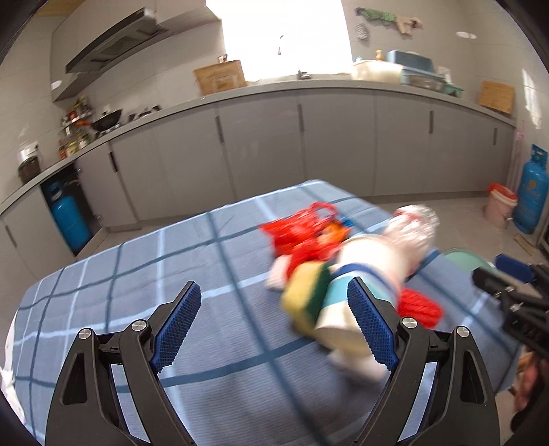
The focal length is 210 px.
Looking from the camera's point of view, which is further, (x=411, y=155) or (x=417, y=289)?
(x=411, y=155)

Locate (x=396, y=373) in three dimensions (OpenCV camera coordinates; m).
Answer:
(0.038, 0.046, 0.045)

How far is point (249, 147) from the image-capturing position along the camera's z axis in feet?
3.573

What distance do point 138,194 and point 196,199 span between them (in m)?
0.451

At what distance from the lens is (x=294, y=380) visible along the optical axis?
6.06 inches

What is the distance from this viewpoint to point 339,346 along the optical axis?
0.464 ft

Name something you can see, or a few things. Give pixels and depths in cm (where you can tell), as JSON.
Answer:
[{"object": "blue gas cylinder", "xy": [530, 199]}, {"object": "yellow-green sponge", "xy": [305, 295], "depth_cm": 15.8}, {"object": "cup", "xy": [338, 296], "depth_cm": 14.4}]

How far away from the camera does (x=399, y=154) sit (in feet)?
3.457

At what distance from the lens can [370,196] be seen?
1224mm

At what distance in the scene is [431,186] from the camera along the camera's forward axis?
1.149 meters

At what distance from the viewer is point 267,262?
11.39 inches

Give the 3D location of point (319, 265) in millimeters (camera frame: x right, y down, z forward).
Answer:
(41, 35, 178)

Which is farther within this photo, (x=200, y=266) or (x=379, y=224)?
(x=379, y=224)

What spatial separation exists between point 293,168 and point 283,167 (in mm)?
60

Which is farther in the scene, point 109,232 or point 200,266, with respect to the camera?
point 109,232

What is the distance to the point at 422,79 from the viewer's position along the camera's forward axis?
0.824 metres

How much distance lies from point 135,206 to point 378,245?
5.200ft

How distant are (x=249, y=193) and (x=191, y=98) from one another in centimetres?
97.4
